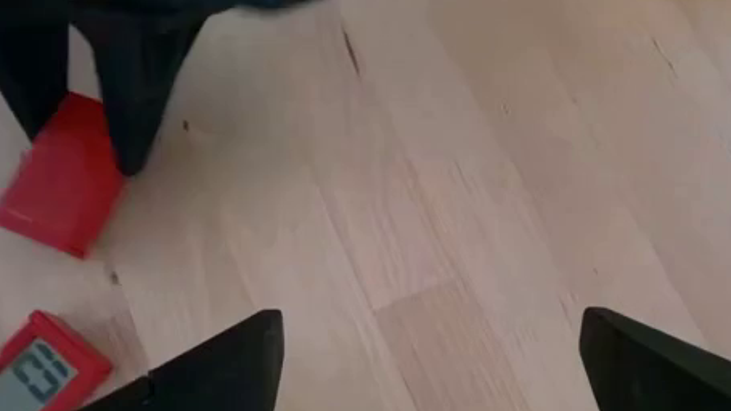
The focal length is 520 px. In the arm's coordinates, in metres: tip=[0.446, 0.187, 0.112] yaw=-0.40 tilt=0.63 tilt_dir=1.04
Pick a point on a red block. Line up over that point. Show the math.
Red block: at (55, 206)
Spot straight below the gripper: (386, 358)
Error right in the image ~ -0.130 m
Error up in the image ~ 0.053 m
Image right, in the arm's axes = (cos(yaw), sin(yaw)) = (cos(-0.40), sin(-0.40)) = (0.921, -0.389)
Image up, in the arm's axes = (-sin(yaw), cos(yaw)) = (0.389, 0.921)
Move = error right * image right + error up * image up = -0.130 * (0.921, -0.389) + 0.053 * (0.389, 0.921) = (-0.099, 0.099) m
Target = tip + move = (0.446, 0.187) + (-0.099, 0.099) = (0.347, 0.286) m
Distance to move = sqrt((-0.099)**2 + 0.099**2) = 0.140 m
Lined up to begin with (within 0.02 m)? 0.140 >= 0.02, so no
